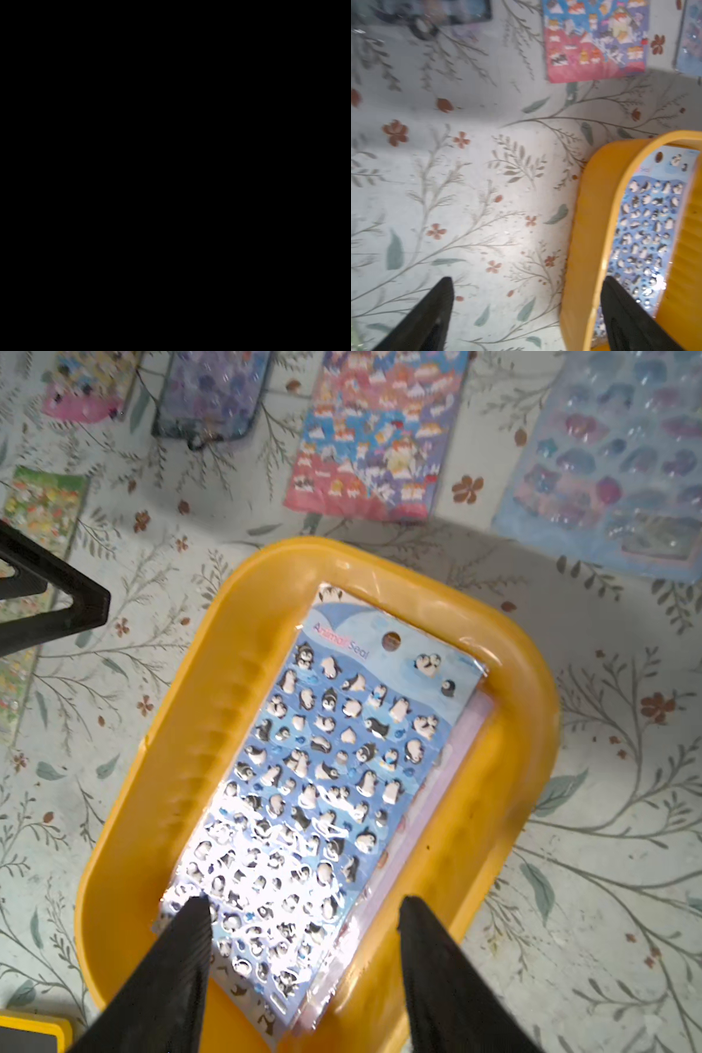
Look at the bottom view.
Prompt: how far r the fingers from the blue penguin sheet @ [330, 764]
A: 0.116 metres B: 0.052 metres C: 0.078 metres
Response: A: 0.116 metres

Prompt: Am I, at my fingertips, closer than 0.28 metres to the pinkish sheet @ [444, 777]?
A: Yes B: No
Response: A: Yes

